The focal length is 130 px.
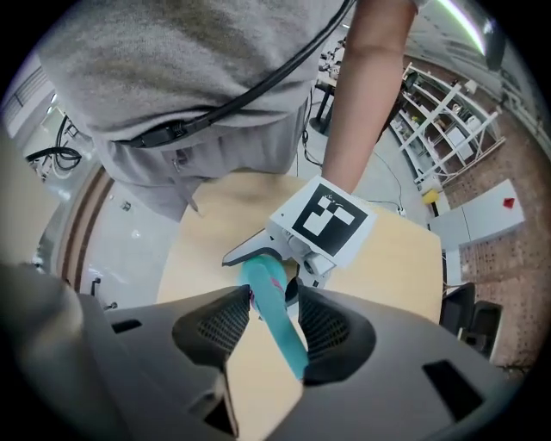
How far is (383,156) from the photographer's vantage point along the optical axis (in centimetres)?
160.1

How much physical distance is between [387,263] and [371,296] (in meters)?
0.11

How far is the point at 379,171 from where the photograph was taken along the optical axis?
1.45 meters

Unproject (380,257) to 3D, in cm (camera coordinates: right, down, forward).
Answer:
(28.7, 9.3, 29.2)

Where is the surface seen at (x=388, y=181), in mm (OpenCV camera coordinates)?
(1579, -582, 1414)

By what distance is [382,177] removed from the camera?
142.0cm

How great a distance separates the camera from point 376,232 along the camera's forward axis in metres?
0.32

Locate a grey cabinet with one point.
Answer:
(482,212)

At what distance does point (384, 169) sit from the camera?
4.888ft

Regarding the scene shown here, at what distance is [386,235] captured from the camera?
31.5 centimetres

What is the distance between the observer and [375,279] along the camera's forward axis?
270 millimetres

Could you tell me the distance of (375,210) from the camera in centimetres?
34.1
